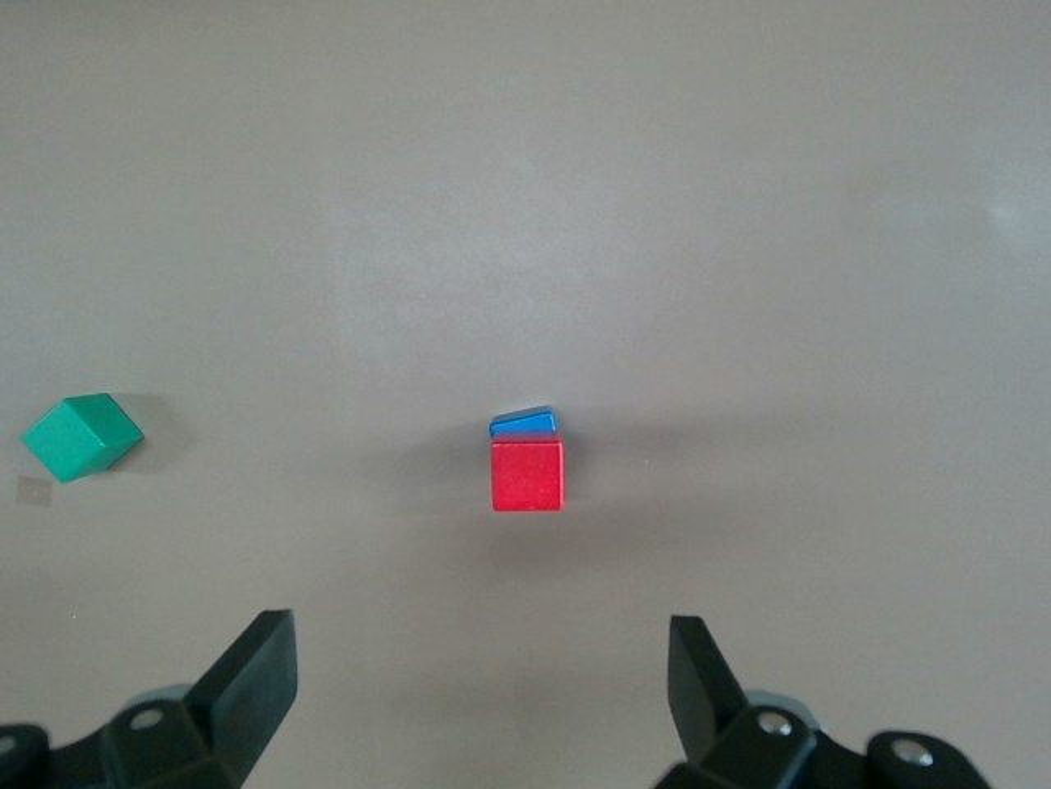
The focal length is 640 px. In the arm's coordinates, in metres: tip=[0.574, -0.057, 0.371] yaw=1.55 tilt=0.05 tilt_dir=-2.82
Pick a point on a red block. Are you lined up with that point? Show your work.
Red block: pixel (527, 459)
Spot straight below the gripper: (517, 455)
Offset right in the picture ≈ 0.008 m
Offset up in the picture ≈ -0.003 m
Picture right, in the arm's axes = (cos(yaw), sin(yaw)) = (cos(1.55), sin(1.55)) = (0.021, 1.000)
Picture up, in the arm's axes = (-sin(yaw), cos(yaw)) = (-1.000, 0.021)
Move = offset right * picture right + offset up * picture up = 0.008 * (0.021, 1.000) + (-0.003) * (-1.000, 0.021) = (0.003, 0.008) m
Target = tip + move = (0.574, -0.057) + (0.003, 0.008) = (0.577, -0.049) m
Length of the move = sqrt(0.003^2 + 0.008^2) = 0.009 m
Lined up (within 0.02 m)? 0.009 < 0.02, so yes
